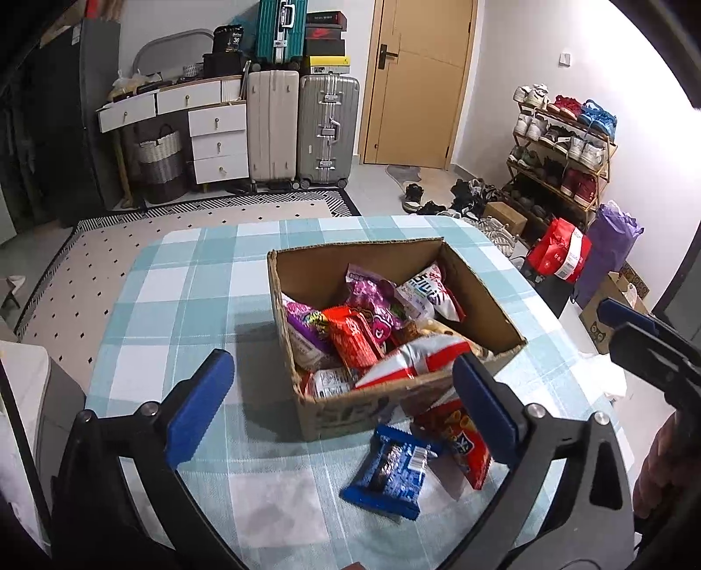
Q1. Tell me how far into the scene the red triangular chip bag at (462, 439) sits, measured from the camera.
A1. ~182 mm

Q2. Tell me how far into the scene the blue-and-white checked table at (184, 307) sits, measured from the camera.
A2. ~318 mm

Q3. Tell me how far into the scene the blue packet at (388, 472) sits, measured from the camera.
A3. ~176 mm

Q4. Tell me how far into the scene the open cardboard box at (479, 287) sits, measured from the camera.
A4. ~248 mm

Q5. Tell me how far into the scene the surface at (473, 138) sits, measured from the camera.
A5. ~2050 mm

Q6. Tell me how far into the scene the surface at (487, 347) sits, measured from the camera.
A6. ~236 mm

